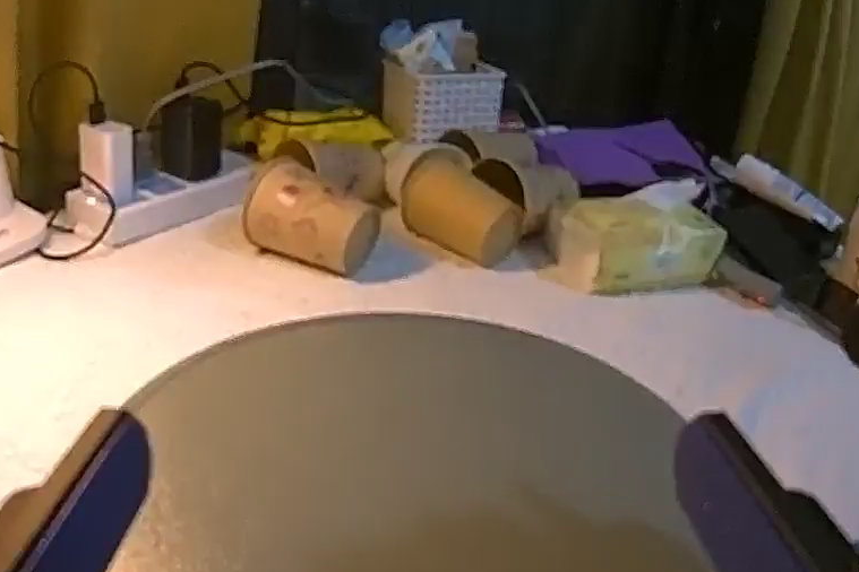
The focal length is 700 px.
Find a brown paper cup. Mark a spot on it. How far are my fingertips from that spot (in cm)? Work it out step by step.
Where the fingertips would meet: at (406, 413), depth ≈ 13.1 cm
Brown paper cup: at (294, 213), depth ≈ 49.2 cm
Forward = object depth − fingertip depth = 49.2 − 13.1 = 36.1 cm
Right of the fingertips ≈ -8.1 cm
Down from the fingertips ≈ -4.9 cm
Total distance = √(forward² + right² + down²) = √(36.1² + (-8.1)² + (-4.9)²) = 37.3 cm
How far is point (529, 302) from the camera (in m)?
0.49
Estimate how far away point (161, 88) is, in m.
0.58
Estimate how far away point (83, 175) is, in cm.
53.2
